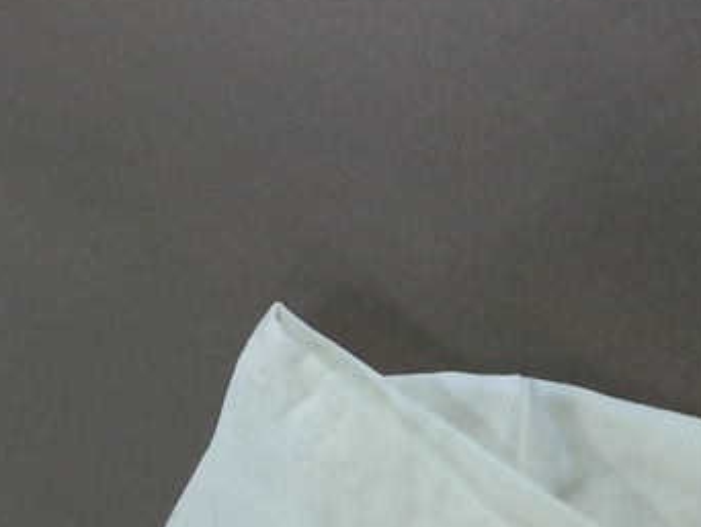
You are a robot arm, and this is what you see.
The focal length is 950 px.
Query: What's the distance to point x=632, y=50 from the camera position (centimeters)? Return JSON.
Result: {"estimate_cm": 22.4}
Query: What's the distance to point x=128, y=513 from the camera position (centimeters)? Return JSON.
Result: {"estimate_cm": 26.1}
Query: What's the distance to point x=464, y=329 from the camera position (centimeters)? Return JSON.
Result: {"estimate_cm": 23.5}
